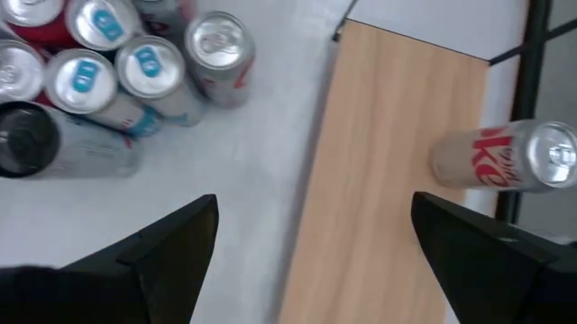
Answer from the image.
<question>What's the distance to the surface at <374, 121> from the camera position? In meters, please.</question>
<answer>around 0.353 m</answer>
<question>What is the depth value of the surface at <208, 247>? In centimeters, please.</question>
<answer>around 9.5 cm</answer>
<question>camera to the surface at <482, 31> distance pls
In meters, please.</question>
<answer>around 0.434 m</answer>
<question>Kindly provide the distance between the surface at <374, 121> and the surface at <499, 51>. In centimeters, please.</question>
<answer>around 25.8 cm</answer>
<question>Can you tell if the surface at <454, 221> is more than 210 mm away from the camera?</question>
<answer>no</answer>
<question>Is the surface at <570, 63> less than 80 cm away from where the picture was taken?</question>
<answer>yes</answer>
